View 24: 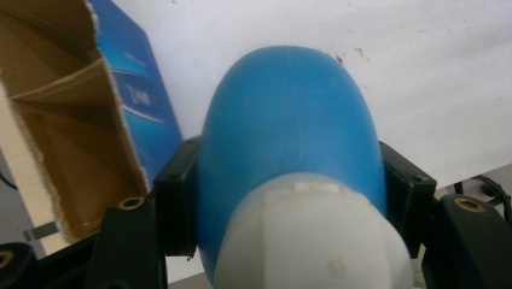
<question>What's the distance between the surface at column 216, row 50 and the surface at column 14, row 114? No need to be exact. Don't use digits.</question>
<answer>two hundred fifty-five millimetres</answer>
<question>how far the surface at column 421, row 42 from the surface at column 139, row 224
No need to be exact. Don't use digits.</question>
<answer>four hundred sixty-three millimetres</answer>
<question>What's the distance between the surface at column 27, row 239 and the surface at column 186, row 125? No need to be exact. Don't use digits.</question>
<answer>three hundred fifty-eight millimetres</answer>
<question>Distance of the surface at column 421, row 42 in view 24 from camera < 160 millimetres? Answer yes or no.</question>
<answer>no</answer>
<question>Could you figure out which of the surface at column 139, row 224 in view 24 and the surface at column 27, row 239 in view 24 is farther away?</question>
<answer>the surface at column 27, row 239 in view 24</answer>
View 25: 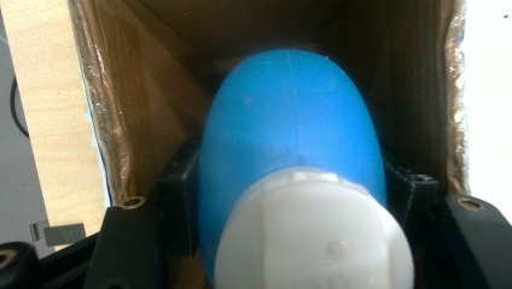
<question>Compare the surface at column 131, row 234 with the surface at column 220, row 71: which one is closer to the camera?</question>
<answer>the surface at column 131, row 234</answer>
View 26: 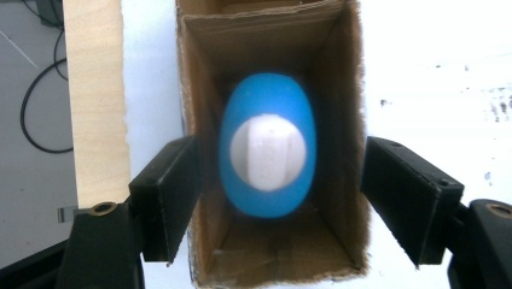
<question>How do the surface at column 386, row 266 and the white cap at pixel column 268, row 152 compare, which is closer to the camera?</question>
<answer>the white cap at pixel column 268, row 152</answer>
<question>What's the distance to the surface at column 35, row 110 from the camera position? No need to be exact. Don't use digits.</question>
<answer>one thousand fifteen millimetres</answer>
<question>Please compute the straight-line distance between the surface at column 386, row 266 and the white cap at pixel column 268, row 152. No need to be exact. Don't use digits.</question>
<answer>two hundred seventy-seven millimetres</answer>
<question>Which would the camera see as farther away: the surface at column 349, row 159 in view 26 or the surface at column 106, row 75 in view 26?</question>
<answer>the surface at column 106, row 75 in view 26</answer>
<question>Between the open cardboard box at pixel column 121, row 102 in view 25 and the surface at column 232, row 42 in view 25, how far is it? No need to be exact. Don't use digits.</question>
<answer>one hundred eleven millimetres</answer>
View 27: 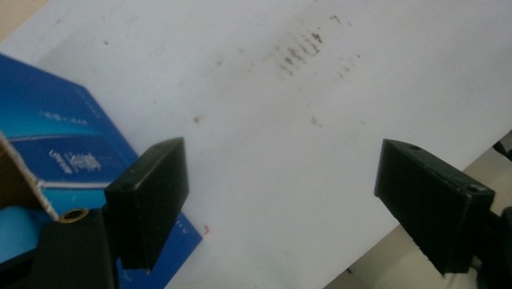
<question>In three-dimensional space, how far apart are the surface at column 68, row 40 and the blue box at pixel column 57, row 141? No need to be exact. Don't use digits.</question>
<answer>two hundred two millimetres</answer>
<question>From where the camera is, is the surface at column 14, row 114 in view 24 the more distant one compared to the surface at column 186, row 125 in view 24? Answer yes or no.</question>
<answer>no</answer>
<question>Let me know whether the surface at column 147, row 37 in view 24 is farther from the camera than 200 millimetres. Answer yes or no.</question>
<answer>yes</answer>
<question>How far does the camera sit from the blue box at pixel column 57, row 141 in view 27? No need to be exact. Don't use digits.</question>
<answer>two hundred seven millimetres</answer>
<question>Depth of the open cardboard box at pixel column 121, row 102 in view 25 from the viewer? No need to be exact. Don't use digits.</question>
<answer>eighty-two millimetres</answer>
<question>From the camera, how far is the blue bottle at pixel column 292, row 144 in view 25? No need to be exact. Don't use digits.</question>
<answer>seventy-two millimetres</answer>
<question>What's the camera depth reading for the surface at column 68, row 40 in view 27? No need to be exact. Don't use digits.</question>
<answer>three hundred thirty-five millimetres</answer>
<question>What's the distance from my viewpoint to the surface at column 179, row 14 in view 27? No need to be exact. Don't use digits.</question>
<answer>three hundred thirty millimetres</answer>
